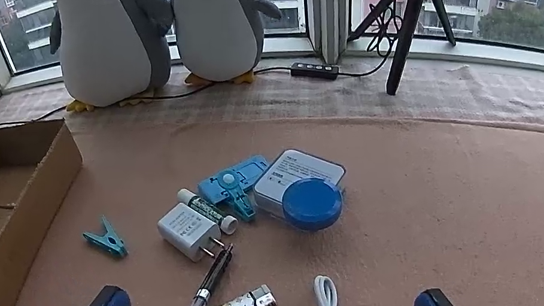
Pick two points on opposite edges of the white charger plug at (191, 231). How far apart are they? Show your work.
Real size ≈ 3.7 cm
Edges: (179, 249), (204, 216)
Apparent size = √((204 − 179)² + (249 − 216)²) = 41 px
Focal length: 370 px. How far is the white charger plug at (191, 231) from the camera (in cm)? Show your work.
Depth = focal length × real size / apparent size = 370 × 3.7 / 41 = 33.4 cm
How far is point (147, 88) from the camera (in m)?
0.521
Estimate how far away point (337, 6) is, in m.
0.490
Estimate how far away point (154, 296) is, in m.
0.291
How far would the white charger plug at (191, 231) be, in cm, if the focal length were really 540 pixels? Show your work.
Depth = focal length × real size / apparent size = 540 × 3.7 / 41 = 48.7 cm
